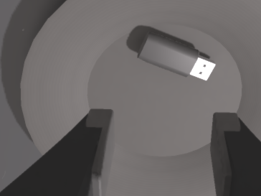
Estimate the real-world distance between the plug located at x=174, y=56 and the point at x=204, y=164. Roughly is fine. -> 9 centimeters
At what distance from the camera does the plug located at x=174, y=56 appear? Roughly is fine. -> 24 centimeters
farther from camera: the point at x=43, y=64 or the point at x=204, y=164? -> The point at x=204, y=164
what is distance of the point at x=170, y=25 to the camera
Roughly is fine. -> 24 centimeters
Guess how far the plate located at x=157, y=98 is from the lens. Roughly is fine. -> 27 centimeters
